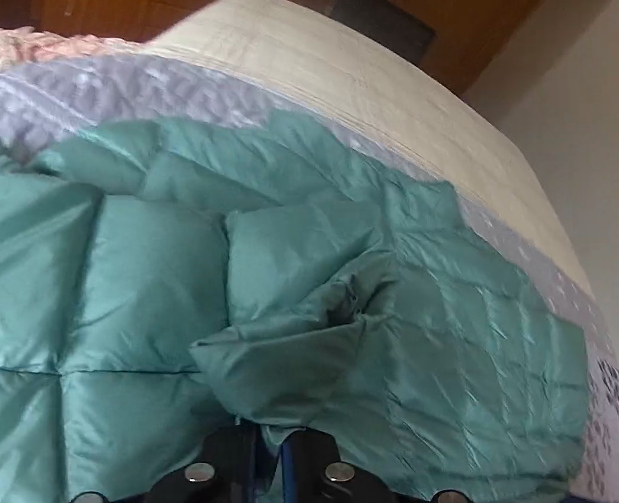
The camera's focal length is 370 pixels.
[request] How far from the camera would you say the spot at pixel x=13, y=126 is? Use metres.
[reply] 0.18
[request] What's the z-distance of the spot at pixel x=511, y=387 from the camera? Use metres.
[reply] 0.24
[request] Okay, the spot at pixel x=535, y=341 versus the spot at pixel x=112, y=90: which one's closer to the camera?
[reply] spot at pixel x=112, y=90
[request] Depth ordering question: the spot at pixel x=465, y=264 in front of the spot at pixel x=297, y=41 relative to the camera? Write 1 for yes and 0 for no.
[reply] 1
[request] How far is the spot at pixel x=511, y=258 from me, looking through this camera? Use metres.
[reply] 0.45
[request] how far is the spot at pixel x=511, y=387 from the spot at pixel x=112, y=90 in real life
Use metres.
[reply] 0.39
